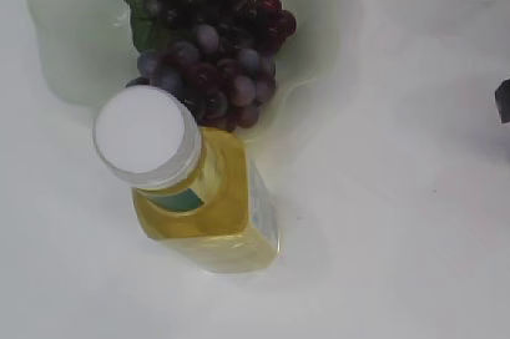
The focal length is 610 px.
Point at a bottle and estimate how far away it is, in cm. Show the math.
Pixel: (200, 193)
Edge pixels: (136, 212), (244, 148)
Span in pixels = sqrt((244 - 136)^2 + (212 - 148)^2) = 126 px
True span: about 6.5 cm
Distance = focal length * true span / span in pixels = 610 * 6.5 / 126 = 31.5 cm
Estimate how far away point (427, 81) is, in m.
0.46
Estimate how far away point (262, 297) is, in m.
0.44
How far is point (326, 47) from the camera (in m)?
0.43
